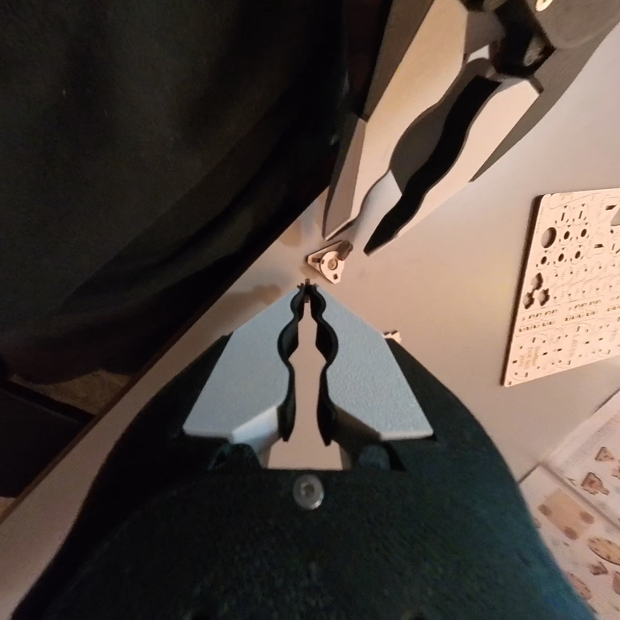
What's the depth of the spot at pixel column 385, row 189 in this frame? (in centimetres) 18 cm
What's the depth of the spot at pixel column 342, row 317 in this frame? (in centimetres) 11 cm
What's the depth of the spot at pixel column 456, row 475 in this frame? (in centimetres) 6 cm
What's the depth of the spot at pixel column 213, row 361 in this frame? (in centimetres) 8 cm
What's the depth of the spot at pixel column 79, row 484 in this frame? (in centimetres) 18 cm
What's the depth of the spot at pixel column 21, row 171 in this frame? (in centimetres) 8 cm
